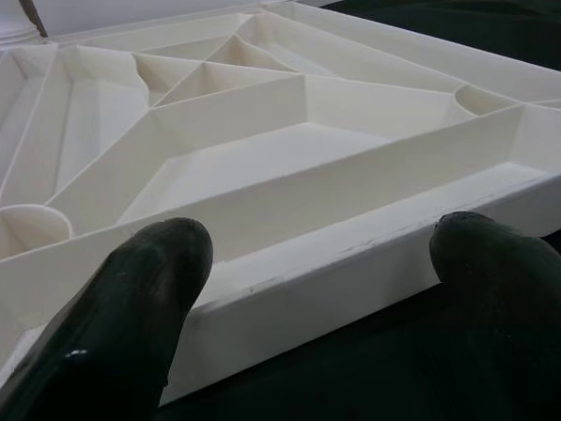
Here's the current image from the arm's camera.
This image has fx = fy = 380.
pixel (69, 134) camera depth: 275 millimeters.
pixel (524, 143) distance to camera: 184 millimeters.
depth of pixel (22, 212): 144 millimeters.
camera-to-pixel (220, 16) distance: 461 millimeters.
more remote of pixel (238, 377) and pixel (170, 132): Pixel (170, 132).
range to pixel (335, 282): 114 millimeters.
distance between pixel (22, 212) and pixel (238, 377): 101 millimeters.
